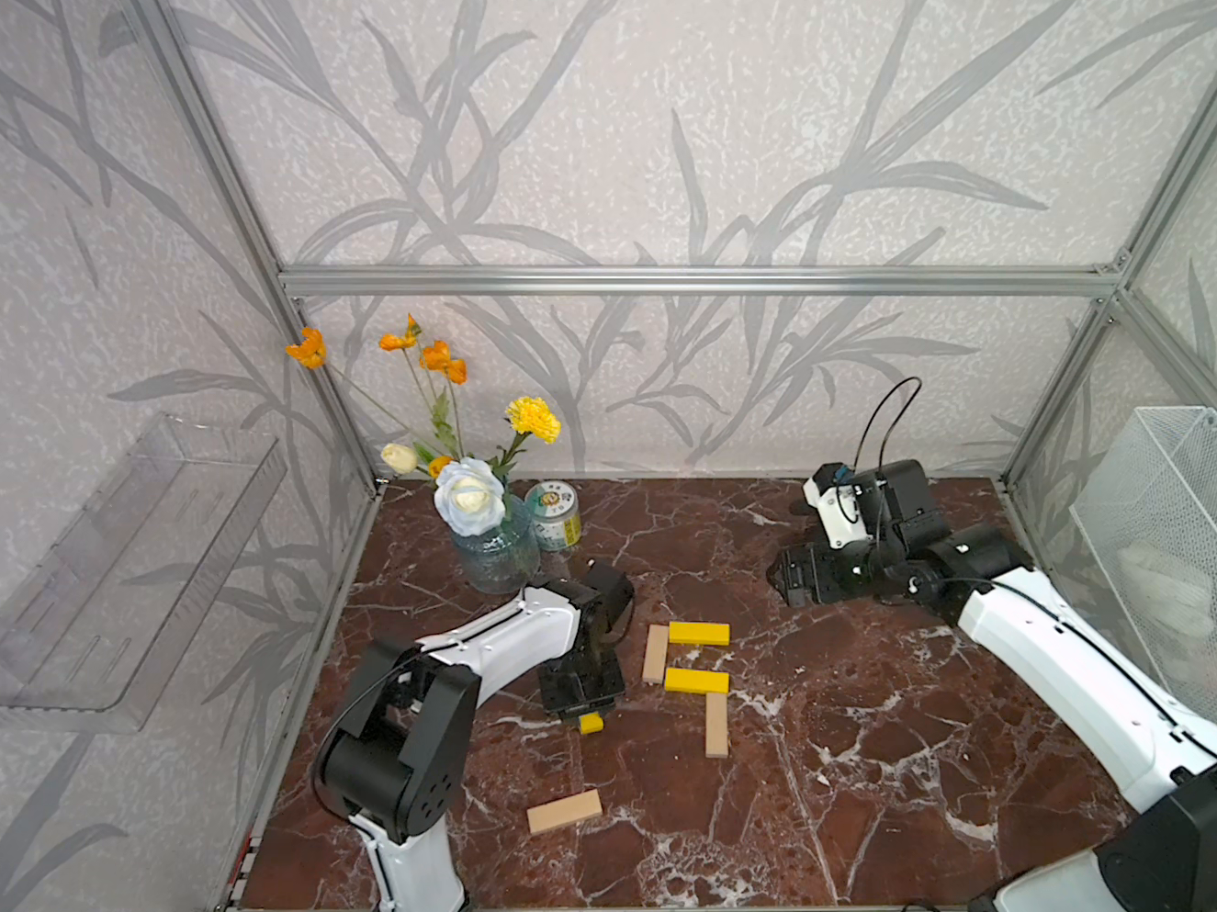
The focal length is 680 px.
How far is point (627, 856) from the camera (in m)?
0.825
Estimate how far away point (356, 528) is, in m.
1.226
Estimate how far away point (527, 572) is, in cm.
107.3
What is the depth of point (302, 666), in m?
1.048
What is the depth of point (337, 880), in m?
0.807
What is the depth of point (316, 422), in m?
1.103
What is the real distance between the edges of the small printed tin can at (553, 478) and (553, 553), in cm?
12.3
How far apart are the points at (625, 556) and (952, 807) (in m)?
0.593
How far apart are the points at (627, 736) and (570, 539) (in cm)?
35.1
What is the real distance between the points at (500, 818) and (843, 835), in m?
0.432
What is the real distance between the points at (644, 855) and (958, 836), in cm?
39.0
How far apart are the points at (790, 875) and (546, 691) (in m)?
0.369
